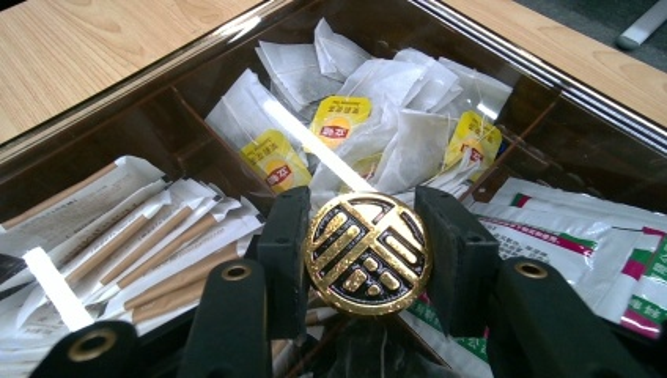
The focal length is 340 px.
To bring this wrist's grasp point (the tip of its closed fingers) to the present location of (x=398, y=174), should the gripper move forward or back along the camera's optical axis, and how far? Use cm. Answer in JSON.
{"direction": "forward", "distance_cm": 3.3}

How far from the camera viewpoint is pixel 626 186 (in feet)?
0.50

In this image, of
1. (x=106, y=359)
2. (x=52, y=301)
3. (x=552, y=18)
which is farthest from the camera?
(x=552, y=18)

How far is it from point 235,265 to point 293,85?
0.12m

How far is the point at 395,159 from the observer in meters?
0.14

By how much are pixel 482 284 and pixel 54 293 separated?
14.6 cm

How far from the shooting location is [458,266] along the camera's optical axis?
72 mm

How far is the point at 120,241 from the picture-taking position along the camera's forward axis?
5.44 inches

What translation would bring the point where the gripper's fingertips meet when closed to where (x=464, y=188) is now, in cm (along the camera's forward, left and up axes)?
(2.0, -4.2, 0.7)

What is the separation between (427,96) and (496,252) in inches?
4.27

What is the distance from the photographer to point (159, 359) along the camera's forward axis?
2.43 inches

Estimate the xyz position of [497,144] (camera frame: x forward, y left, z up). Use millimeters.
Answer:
(172, -83, 22)

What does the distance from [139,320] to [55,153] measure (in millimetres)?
77

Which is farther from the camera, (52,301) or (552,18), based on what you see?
(552,18)

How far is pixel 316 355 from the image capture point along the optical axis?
4.12 inches

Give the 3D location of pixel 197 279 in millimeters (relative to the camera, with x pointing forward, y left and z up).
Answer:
(127, 50, -34)

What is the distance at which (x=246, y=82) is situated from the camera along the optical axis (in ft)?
0.54

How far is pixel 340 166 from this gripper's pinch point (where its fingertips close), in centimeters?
2.9

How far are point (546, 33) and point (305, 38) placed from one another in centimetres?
19.1

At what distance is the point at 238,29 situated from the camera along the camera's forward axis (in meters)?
0.16

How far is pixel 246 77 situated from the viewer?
16.6cm

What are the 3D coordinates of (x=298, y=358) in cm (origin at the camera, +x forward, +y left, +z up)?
(10.3, 1.1, -5.1)

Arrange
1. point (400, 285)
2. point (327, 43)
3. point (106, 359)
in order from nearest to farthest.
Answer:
point (106, 359) < point (400, 285) < point (327, 43)

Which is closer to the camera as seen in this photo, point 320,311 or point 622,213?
point 320,311

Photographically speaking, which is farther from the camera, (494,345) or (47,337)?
(47,337)

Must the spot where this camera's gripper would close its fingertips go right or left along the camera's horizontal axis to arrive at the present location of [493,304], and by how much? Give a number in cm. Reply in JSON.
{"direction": "right", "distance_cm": 2.5}

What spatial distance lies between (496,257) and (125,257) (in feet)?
0.44
